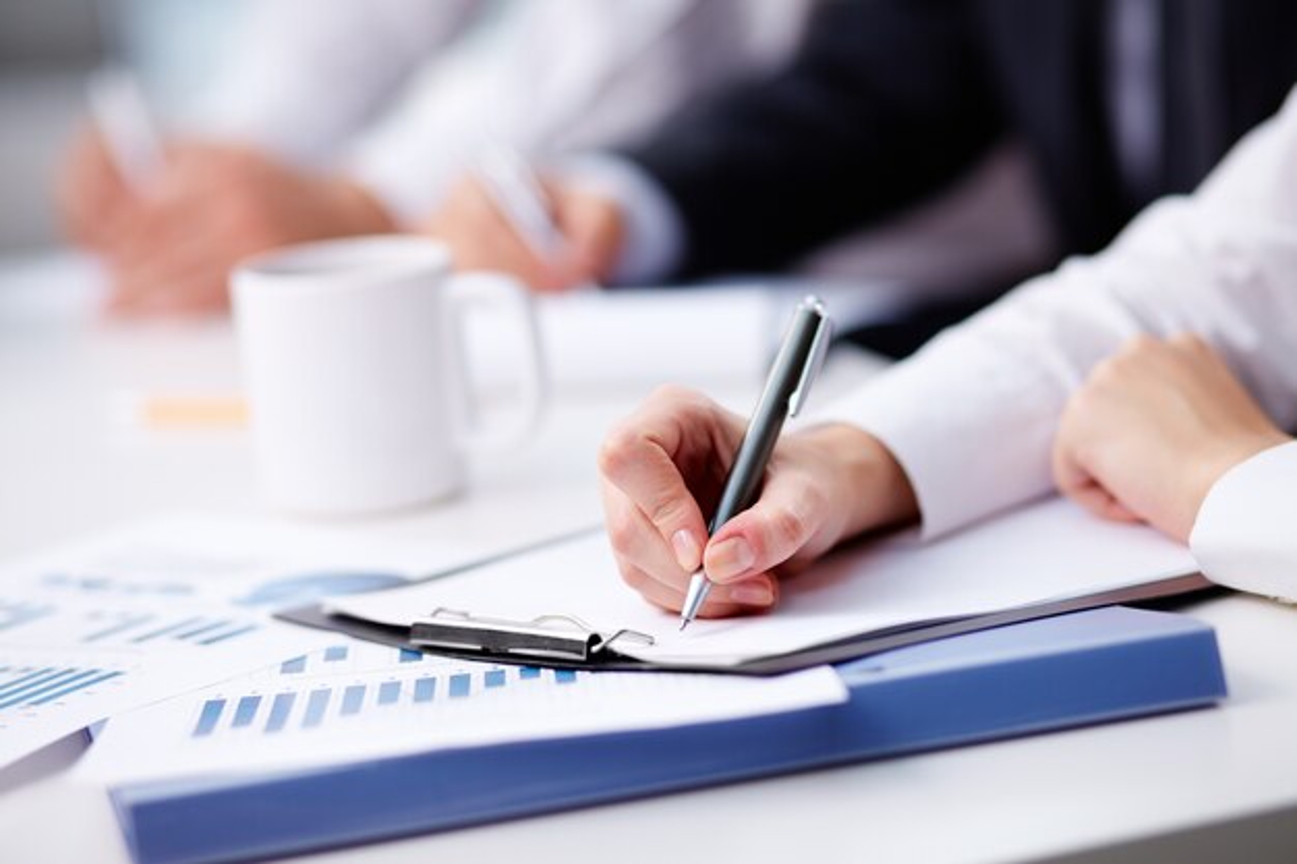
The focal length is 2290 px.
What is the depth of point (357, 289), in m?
0.906
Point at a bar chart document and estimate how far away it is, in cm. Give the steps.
Pixel: (415, 711)
Opposite edges: (98, 736), (838, 680)
Size in pixels = √((838 - 98)² + (736 - 680)²) = 742 px
True size ≈ 20.8 cm
Depth = focal length · true size / size in pixels = 2290 · 20.8 / 742 = 64.2 cm
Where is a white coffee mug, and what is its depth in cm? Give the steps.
Pixel: (369, 373)
Opposite edges: (241, 336), (539, 415)
Size in pixels = √((539 - 241)² + (415 - 336)²) = 308 px
True size ≈ 12.4 cm
Depth = focal length · true size / size in pixels = 2290 · 12.4 / 308 = 92.2 cm
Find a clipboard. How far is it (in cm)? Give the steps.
Pixel: (599, 649)
Opposite edges: (276, 616), (1213, 591)
Size in pixels = √((1213 - 276)² + (616 - 591)²) = 937 px
True size ≈ 28.0 cm
Depth = focal length · true size / size in pixels = 2290 · 28.0 / 937 = 68.4 cm
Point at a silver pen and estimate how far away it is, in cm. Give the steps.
Pixel: (767, 425)
Opposite edges: (680, 628), (817, 297)
Size in pixels = √((817 - 680)² + (628 - 297)²) = 358 px
True size ≈ 11.3 cm
Depth = focal length · true size / size in pixels = 2290 · 11.3 / 358 = 72.3 cm
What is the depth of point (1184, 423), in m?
0.778
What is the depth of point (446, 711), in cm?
63.9
